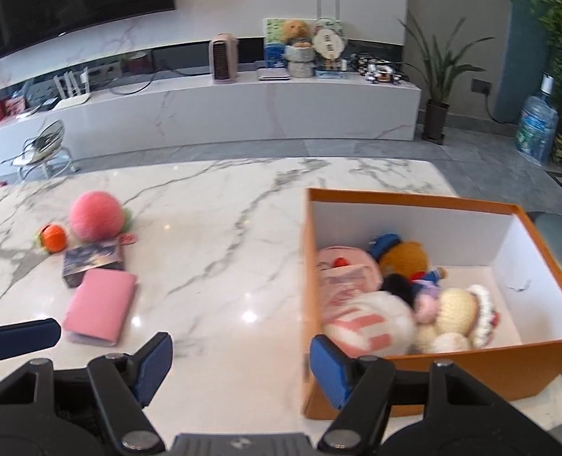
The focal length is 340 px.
Depth comparison between the spot at (x=151, y=302) and the spot at (x=131, y=119): which is farther?
(a) the spot at (x=151, y=302)
(b) the spot at (x=131, y=119)
(b)

Estimate how far from the lens the spot at (x=4, y=97) is.
(a) 8ft
(b) 3ft
(c) 5ft
(c)

Estimate the distance between the camera and the spot at (x=252, y=205).
(a) 2ft
(b) 1ft
(a)

